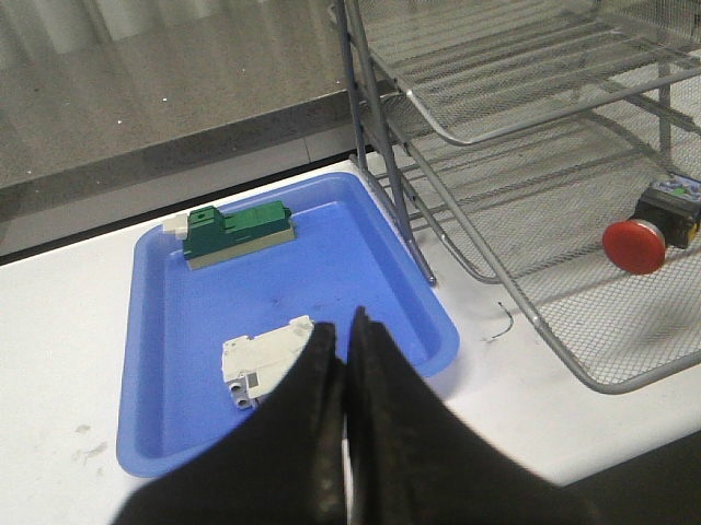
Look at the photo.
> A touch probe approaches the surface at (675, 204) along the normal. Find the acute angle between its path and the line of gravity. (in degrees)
7°
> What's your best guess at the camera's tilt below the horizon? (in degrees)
39°
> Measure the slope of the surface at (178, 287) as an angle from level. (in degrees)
1°
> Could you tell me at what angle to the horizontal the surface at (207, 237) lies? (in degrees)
85°
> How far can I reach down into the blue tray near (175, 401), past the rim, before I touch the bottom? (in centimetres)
2.9cm
